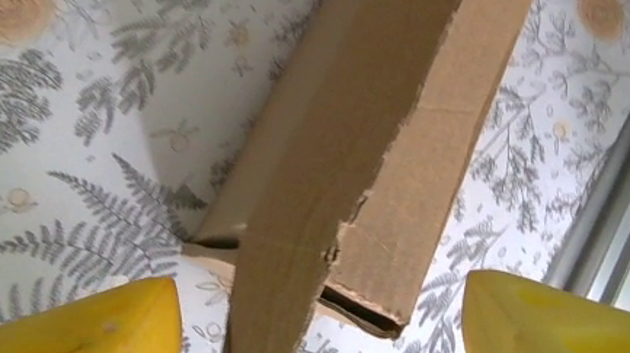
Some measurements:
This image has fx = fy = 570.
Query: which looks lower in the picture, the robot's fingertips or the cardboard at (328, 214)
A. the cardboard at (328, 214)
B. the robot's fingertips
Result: B. the robot's fingertips
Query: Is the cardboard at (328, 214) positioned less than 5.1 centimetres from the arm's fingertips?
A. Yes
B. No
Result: A. Yes
